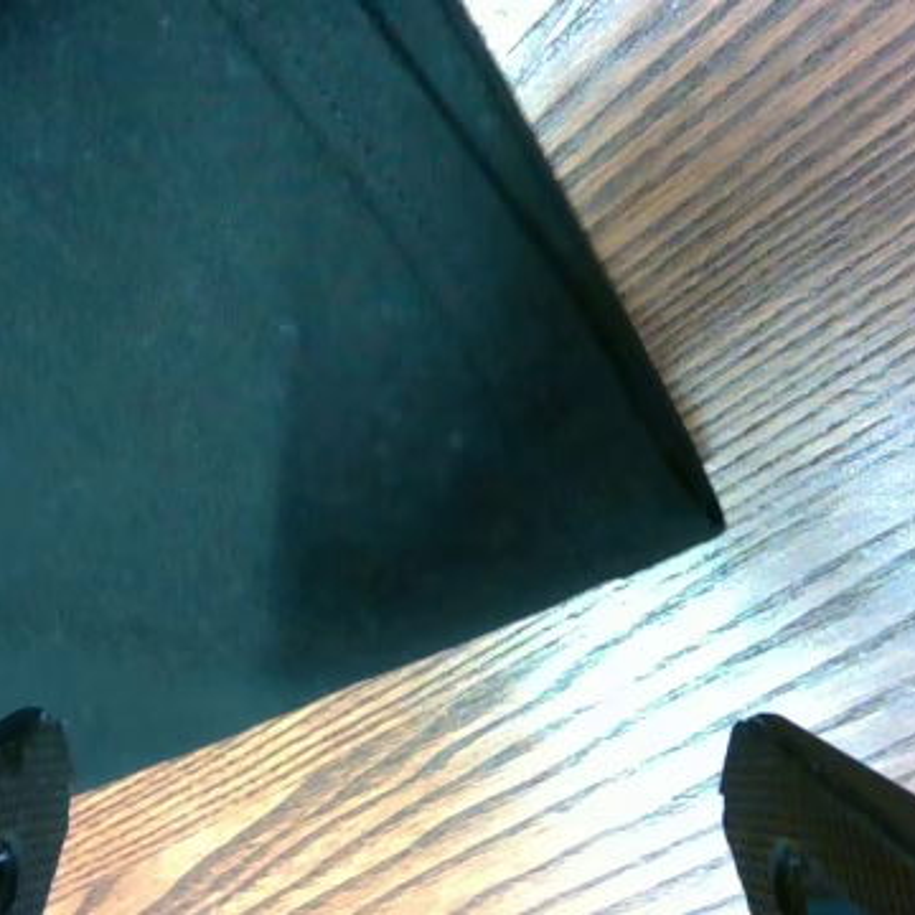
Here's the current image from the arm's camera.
**fingers to the grey garment seen at x=123, y=423 how far
A rough figure will do.**
About 91 millimeters.

